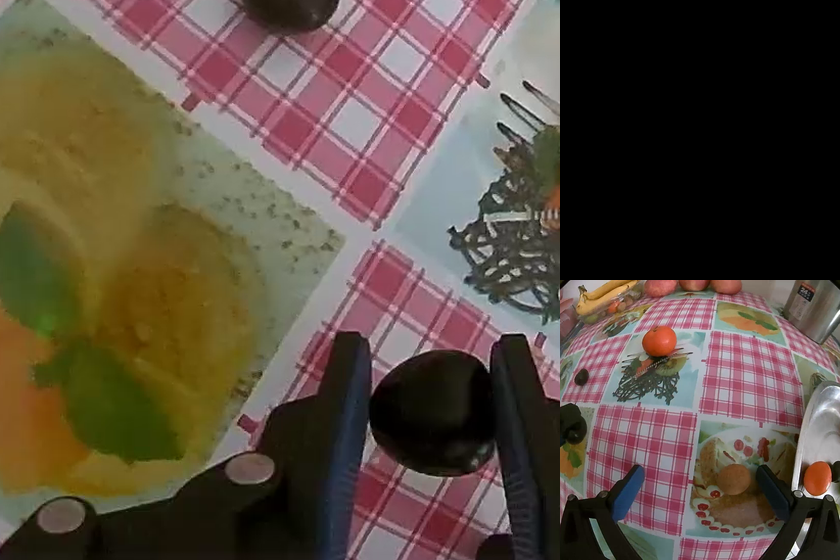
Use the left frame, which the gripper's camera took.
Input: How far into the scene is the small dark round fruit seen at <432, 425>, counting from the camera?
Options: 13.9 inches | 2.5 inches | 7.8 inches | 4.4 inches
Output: 4.4 inches
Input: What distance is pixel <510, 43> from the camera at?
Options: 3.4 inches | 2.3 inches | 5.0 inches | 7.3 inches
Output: 7.3 inches
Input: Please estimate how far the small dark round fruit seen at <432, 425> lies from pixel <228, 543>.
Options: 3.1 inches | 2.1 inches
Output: 2.1 inches
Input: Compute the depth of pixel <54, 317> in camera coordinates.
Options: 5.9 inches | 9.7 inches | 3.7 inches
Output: 5.9 inches
